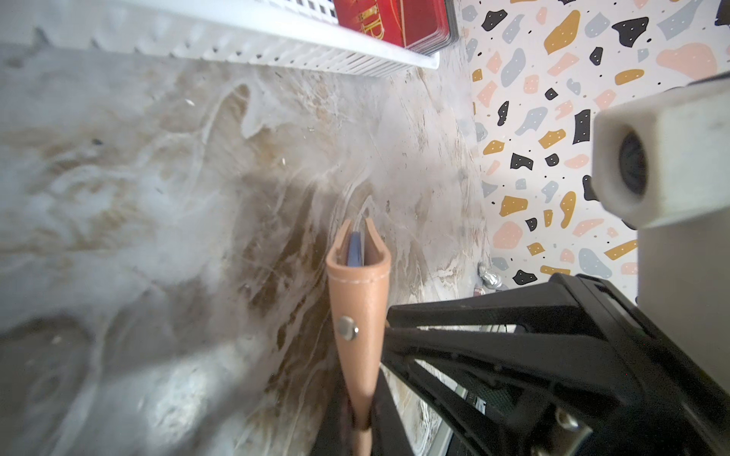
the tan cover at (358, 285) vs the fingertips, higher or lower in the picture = higher
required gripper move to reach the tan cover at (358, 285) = 0.001 meters left, 0.045 meters up, 0.006 meters back
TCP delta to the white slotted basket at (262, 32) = 0.026 meters left, 0.102 meters up, 0.020 meters forward
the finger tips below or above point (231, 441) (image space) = above
